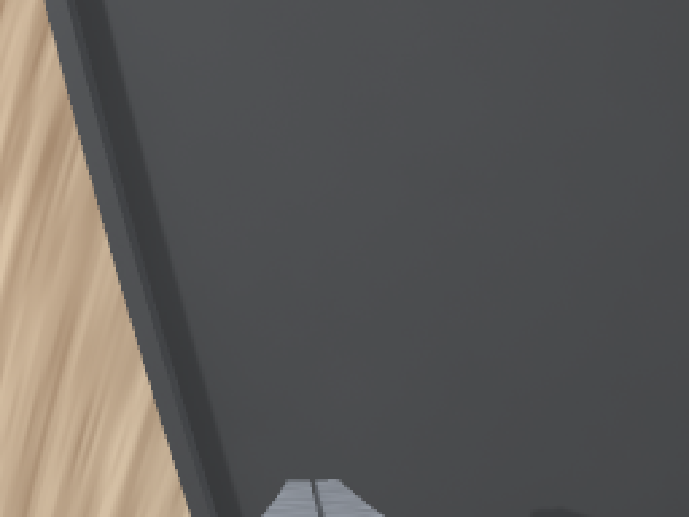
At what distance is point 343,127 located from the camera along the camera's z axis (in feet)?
0.592

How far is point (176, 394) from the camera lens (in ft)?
0.612

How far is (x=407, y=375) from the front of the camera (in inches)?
7.73

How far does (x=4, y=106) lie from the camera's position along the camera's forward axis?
0.572 ft

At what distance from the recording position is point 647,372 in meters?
0.203

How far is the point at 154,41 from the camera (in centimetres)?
17.2

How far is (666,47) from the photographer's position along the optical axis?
18.2cm

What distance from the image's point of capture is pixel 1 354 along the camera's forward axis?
0.619ft

